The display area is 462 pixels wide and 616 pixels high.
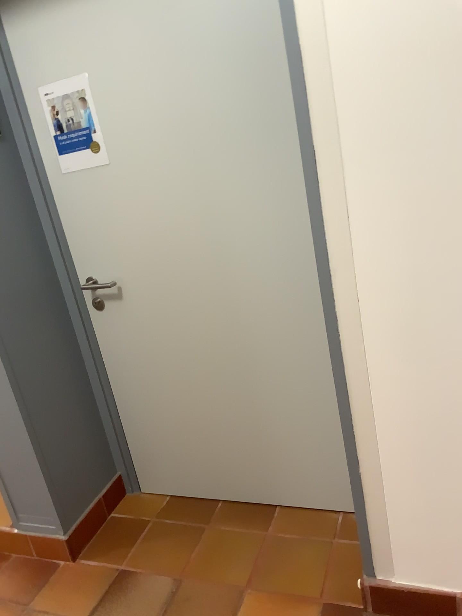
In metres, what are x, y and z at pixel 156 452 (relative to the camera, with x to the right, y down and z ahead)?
(-0.32, 0.65, 2.21)

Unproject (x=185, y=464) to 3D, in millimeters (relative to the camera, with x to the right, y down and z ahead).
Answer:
(-189, 692, 2174)

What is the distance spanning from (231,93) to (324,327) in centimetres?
78

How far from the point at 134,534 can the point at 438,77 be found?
6.25 feet

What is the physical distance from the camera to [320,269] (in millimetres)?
1233

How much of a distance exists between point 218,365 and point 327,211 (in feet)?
2.97

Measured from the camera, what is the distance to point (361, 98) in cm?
109

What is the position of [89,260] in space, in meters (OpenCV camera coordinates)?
(-0.54, -0.16, 1.98)

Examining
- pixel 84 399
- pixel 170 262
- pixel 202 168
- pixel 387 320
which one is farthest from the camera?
pixel 84 399

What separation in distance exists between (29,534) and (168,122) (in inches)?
65.9

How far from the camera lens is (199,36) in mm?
1535

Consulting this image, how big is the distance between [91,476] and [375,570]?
3.92ft

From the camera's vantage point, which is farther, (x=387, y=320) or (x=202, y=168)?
(x=202, y=168)

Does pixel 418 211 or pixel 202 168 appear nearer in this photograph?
pixel 418 211

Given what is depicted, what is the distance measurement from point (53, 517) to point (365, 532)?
1.18 m

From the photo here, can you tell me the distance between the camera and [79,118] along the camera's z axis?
5.79 feet

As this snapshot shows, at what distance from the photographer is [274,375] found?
6.11 ft

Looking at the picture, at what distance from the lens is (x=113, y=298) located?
2.00 m

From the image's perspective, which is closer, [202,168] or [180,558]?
[202,168]

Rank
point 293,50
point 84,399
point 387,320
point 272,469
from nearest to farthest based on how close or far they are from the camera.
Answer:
point 293,50, point 387,320, point 272,469, point 84,399

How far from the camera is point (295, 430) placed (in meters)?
1.91

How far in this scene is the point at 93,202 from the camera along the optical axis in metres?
1.88

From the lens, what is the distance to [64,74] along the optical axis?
1734 mm
